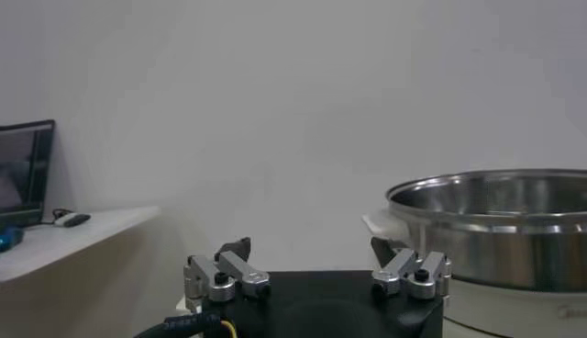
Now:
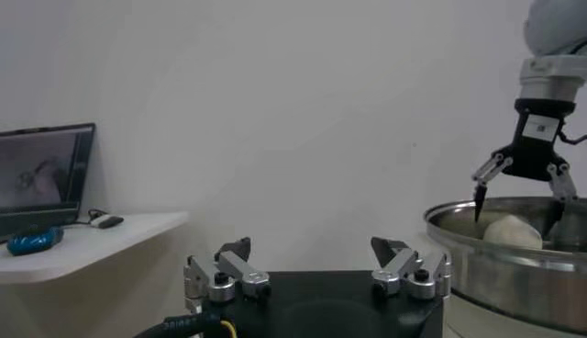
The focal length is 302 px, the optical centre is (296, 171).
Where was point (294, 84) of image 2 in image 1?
[260, 71]
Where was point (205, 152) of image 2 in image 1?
[174, 145]
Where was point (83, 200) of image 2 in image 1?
[47, 200]
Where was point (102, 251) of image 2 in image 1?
[66, 248]
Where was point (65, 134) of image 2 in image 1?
[21, 133]
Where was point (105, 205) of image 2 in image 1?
[71, 203]
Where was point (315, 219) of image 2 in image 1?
[289, 206]
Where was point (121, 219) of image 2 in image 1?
[88, 217]
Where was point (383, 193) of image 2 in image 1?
[353, 176]
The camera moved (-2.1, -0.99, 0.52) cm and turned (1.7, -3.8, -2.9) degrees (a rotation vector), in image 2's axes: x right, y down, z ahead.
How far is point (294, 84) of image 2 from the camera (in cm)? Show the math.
In image 1: (260, 71)
Lens distortion: small
Without the rotation = (260, 71) rotated by (-1.7, 3.8, 2.9) degrees = (285, 80)
Parallax in x = 285 − 294 = -9 px, too small to triangulate
Depth ≈ 69.1 cm
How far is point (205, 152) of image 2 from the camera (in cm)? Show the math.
In image 1: (174, 145)
Lens distortion: small
Without the rotation = (174, 145) rotated by (-1.7, 3.8, 2.9) degrees = (198, 149)
Parallax in x = 198 − 205 = -7 px, too small to triangulate
Depth ≈ 73.0 cm
